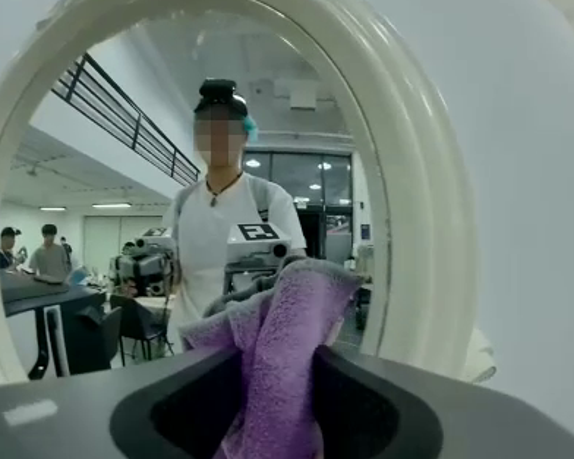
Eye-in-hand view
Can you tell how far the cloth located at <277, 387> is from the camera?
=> 87mm
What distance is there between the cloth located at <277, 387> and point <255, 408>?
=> 16mm
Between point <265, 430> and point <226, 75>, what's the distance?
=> 5304mm
